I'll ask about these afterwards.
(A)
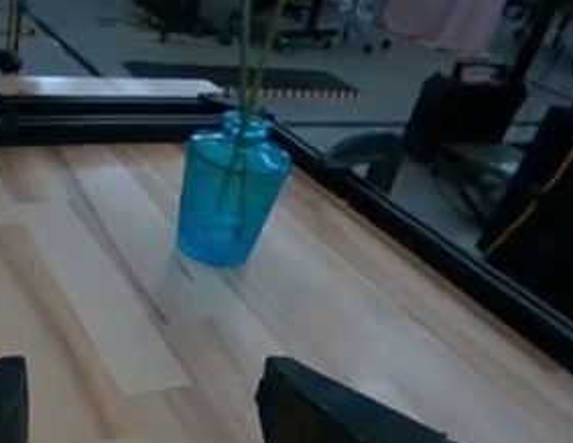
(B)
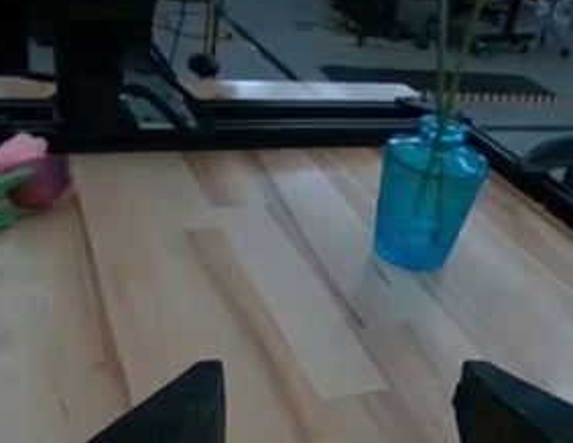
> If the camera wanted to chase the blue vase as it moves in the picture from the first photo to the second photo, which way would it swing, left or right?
right
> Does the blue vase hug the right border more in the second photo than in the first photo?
yes
